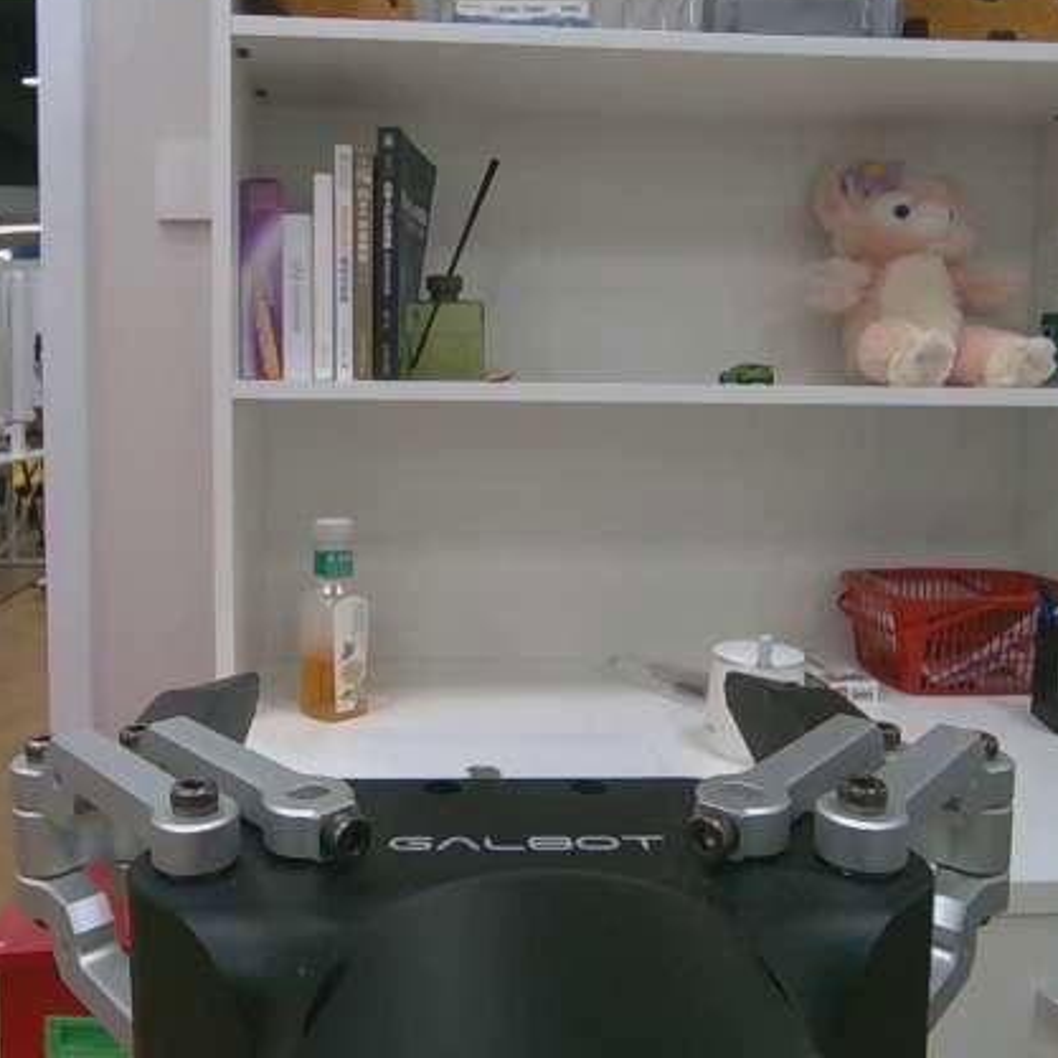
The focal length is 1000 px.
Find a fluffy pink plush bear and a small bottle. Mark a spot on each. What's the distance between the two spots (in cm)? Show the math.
Fluffy pink plush bear: pixel (899, 282), depth ~ 112.4 cm
Small bottle: pixel (333, 625), depth ~ 99.8 cm
Gap across the image ~ 72.3 cm
Depth gap = 112.4 - 99.8 = 12.6 cm
Straight-line distance = sqrt(gap across the image**2 + depth gap**2) = sqrt(72.3**2 + 12.6**2) = 73.4 cm
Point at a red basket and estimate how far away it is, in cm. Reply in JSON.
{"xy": [937, 627], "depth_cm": 108.5}
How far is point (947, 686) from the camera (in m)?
1.112
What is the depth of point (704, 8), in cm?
102.7
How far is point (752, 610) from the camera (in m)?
1.261
